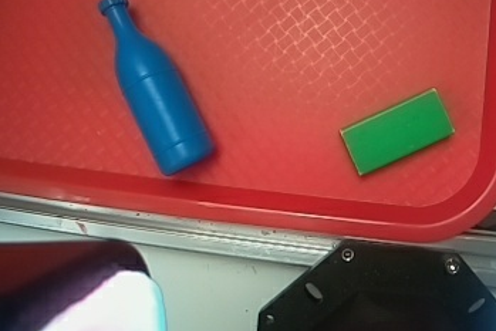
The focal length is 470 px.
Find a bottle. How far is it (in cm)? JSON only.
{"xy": [157, 94], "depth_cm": 26.8}
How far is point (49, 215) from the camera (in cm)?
28.7
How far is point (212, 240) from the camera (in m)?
0.286
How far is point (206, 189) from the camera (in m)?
0.287
